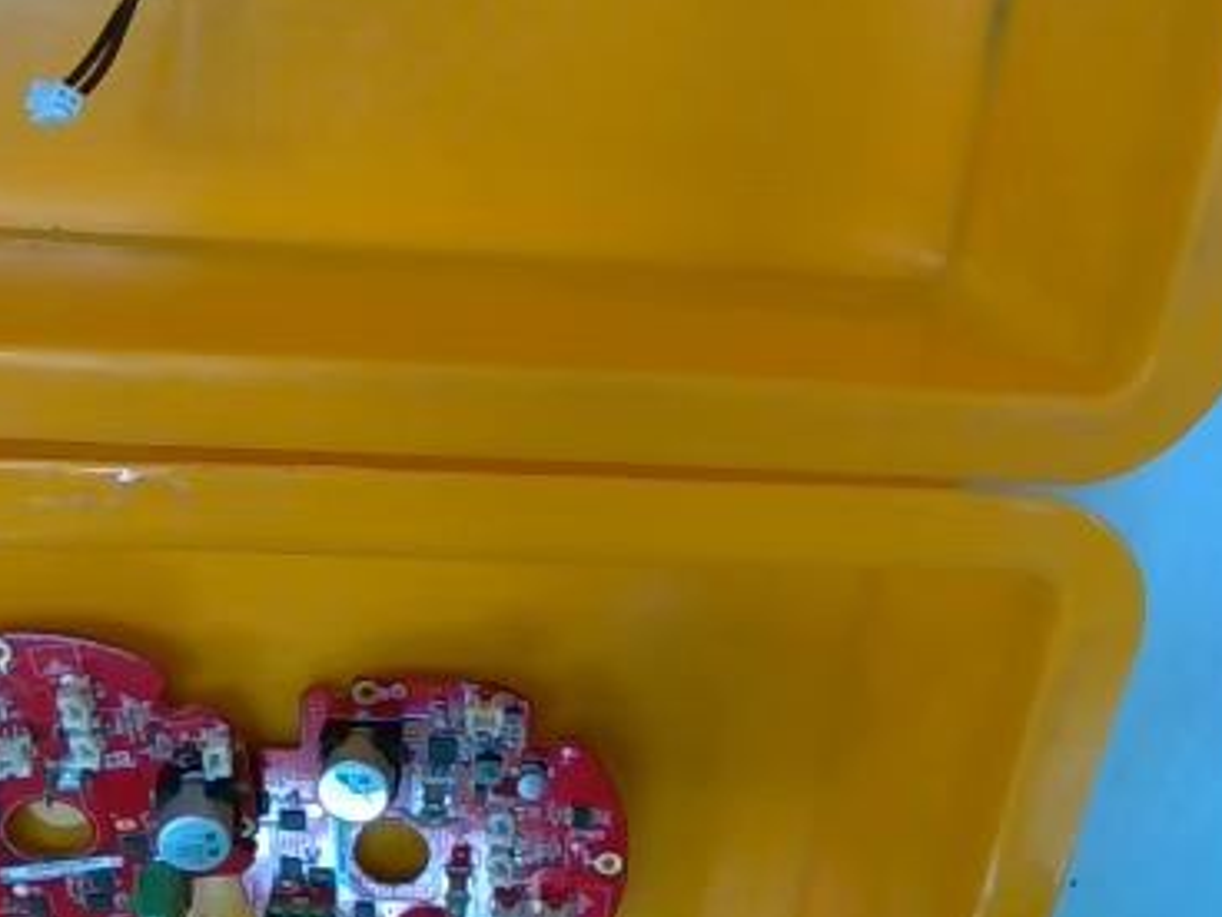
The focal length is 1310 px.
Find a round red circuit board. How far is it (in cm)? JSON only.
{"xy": [516, 852], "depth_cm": 29.6}
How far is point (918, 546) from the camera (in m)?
0.217
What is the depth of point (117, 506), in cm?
20.3
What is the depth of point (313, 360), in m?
0.198
